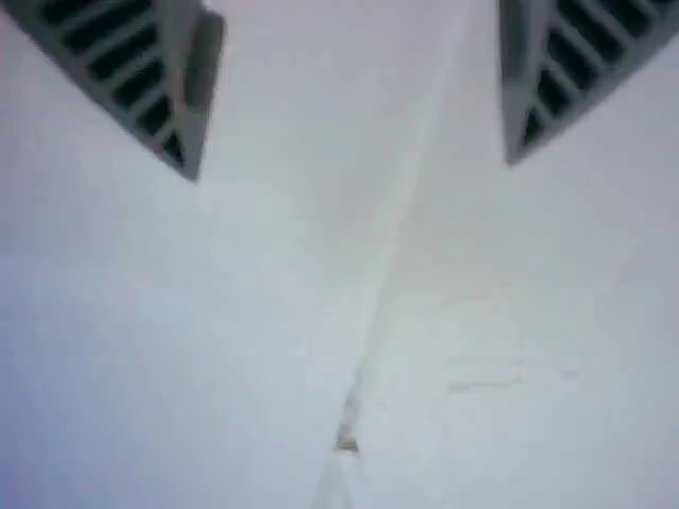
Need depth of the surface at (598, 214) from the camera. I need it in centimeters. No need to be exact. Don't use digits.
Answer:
seventeen centimetres
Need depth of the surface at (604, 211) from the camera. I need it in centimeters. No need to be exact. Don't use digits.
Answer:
seventeen centimetres
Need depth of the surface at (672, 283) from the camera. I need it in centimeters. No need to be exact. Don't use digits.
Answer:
seventeen centimetres
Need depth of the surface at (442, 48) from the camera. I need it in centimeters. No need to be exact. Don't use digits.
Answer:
eighteen centimetres
